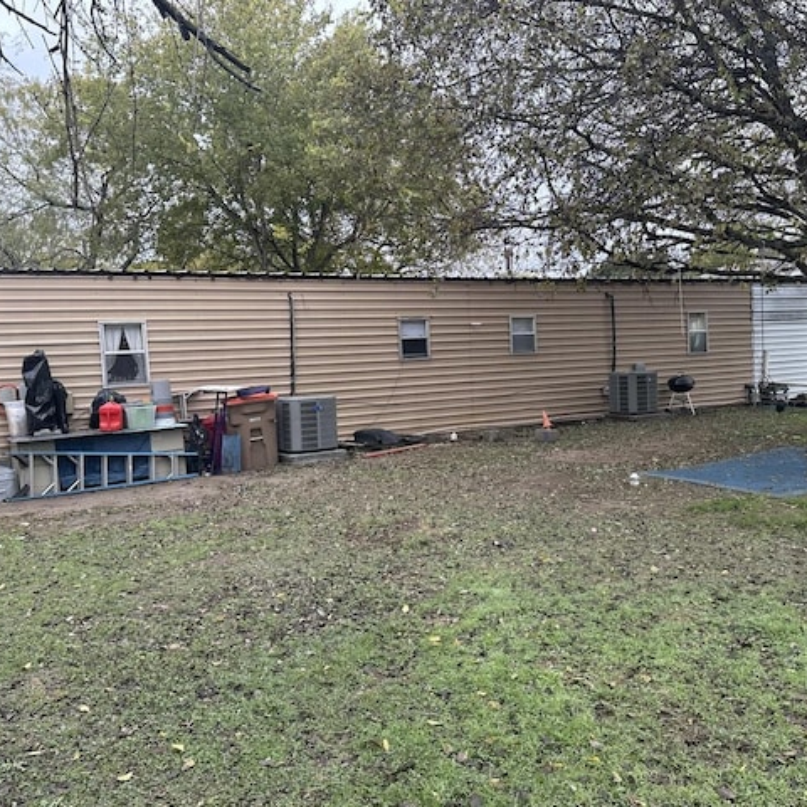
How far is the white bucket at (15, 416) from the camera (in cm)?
816.0
